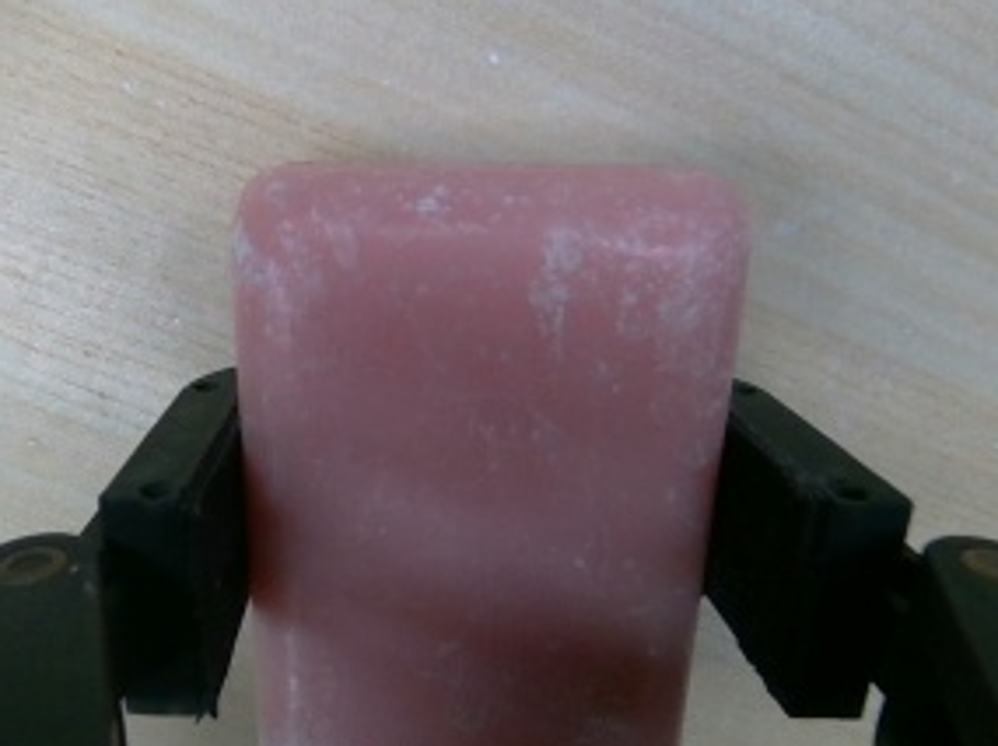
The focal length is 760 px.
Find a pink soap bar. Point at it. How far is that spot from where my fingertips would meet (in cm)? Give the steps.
Where the fingertips would meet: pixel (461, 418), depth ≈ 11.2 cm
Pink soap bar: pixel (488, 309), depth ≈ 7.0 cm
Forward = object depth - fingertip depth = 7.0 - 11.2 = -4.2 cm
Right of the fingertips ≈ -0.1 cm
Down from the fingertips ≈ -1.2 cm
Total distance = √(forward² + right² + down²) = √((-4.2)² + (-0.1)² + (-1.2)²) = 4.4 cm
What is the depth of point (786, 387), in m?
0.106
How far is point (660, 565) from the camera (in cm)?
7.7
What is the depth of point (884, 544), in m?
0.068
